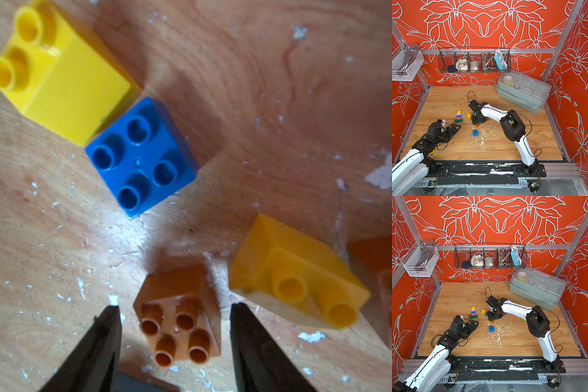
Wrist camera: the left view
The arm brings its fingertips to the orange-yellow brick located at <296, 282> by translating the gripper 3.8cm right, 3.3cm up and 1.2cm back.
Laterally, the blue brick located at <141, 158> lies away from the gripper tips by 1.3cm left.
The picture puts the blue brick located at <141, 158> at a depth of 7.9cm.
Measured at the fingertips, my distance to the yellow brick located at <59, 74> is 9.7cm.
